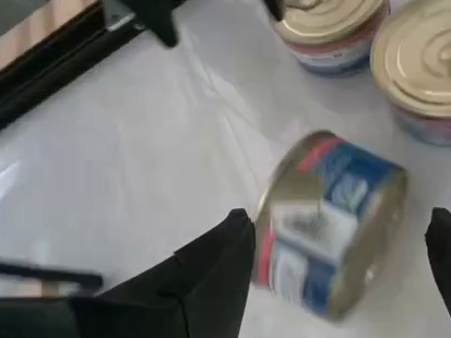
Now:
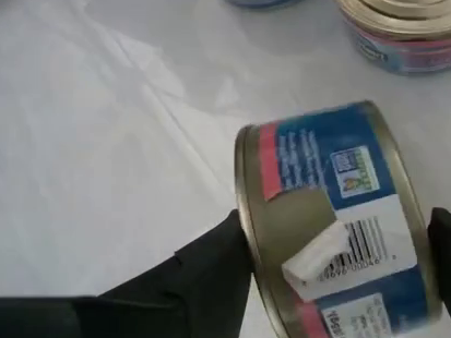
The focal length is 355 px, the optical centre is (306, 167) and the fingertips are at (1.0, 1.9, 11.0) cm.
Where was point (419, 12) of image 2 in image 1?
[438, 99]
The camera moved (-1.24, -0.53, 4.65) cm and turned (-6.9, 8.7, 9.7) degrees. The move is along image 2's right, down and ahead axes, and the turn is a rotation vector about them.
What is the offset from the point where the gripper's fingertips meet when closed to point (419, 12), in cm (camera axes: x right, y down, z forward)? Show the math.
In image 1: (438, 99)
Lens distortion: small
Without the rotation = (438, 99) rotated by (6.9, -8.7, -9.7) degrees = (366, 40)
Parallax in x = 366 − 419 = -53 px
Pixels from centre = 366 − 306 = 60 px
Depth = (focal length × move right − pixels from centre × move ahead) / parallax = (355 × (-1.24) − 60 × 4.65) / (-53) = (-440.2 − 279) / (-53) = -719.2 / (-53) = 13.6 cm
Right of the camera = (x − centre x) × depth / focal length = (419 − 306) × 13.6 / 355 = 4.3 cm
Down from the camera = (y − centre y) × depth / focal length = (12 − 167) × 13.6 / 355 = -5.9 cm
Offset = (right, down, depth) − fingertips = (4.3, -5.9, 13.6) − (1.0, 1.9, 11.0) = (3.3, -7.8, 2.6) cm
Between the fingers? no
